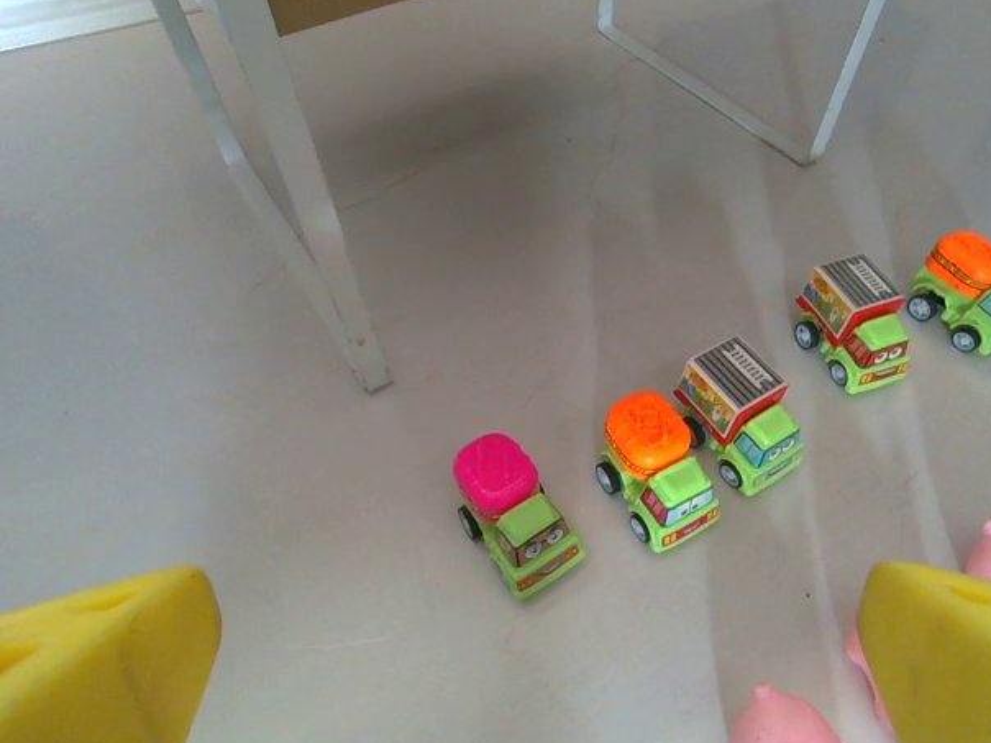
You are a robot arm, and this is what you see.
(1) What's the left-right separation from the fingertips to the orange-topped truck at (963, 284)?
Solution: right by 189 millimetres
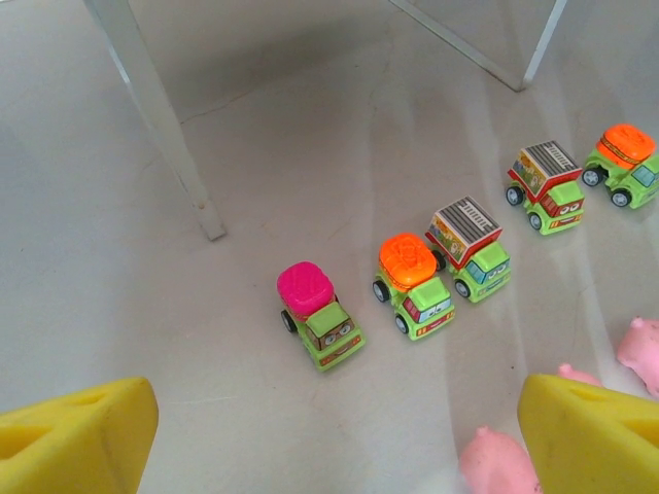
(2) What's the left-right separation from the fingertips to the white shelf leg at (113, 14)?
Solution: left by 82 millimetres
